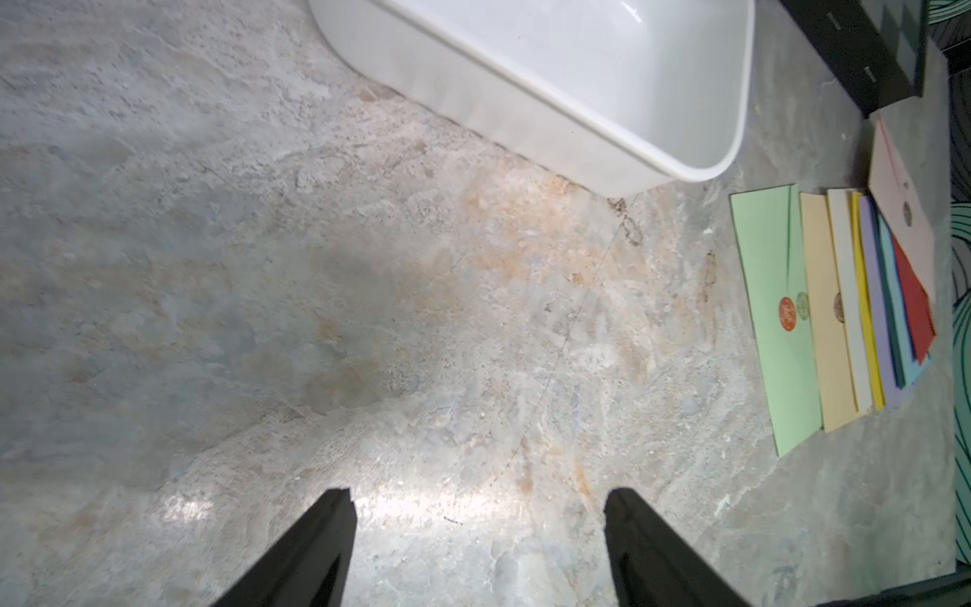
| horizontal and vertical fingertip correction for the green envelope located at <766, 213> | Right: 10.3in, up: 0.9in. |
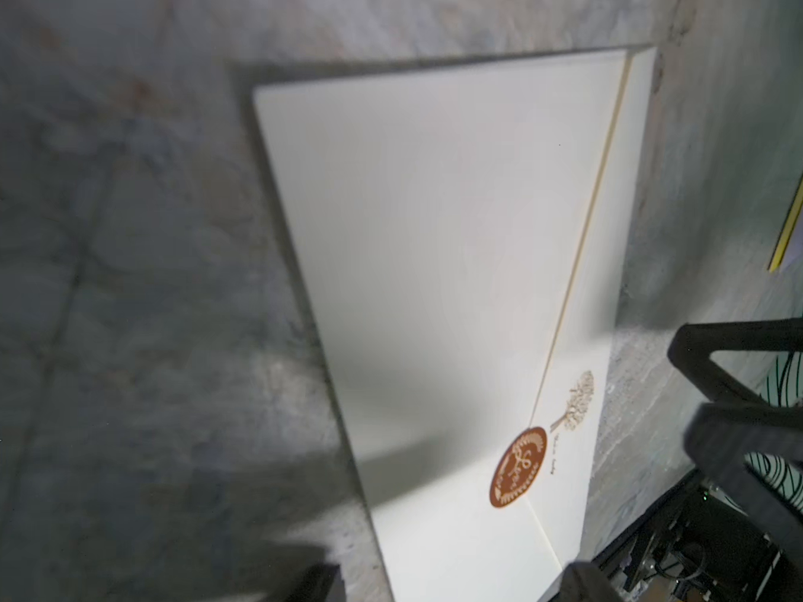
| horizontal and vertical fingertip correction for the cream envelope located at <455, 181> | Right: 0.0in, up: 3.2in. |
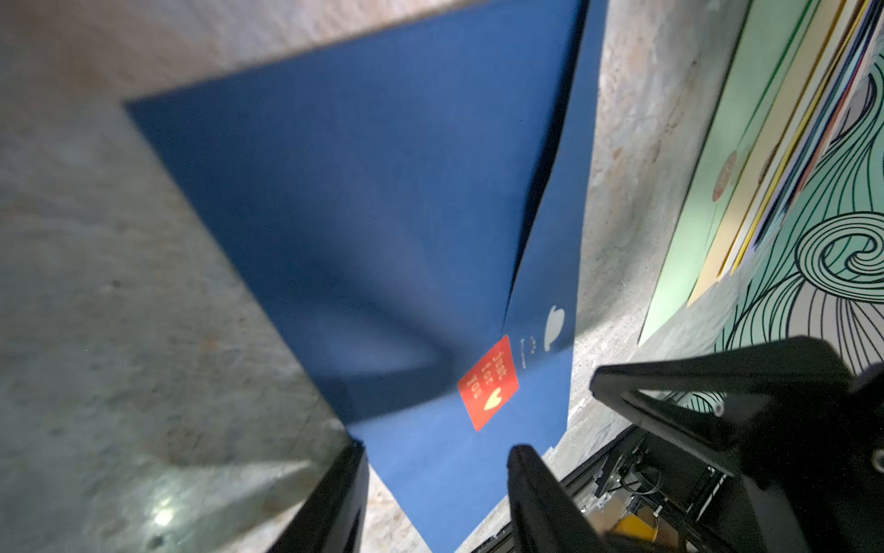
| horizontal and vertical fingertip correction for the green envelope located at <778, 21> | Right: 7.0in, up: 5.0in. |
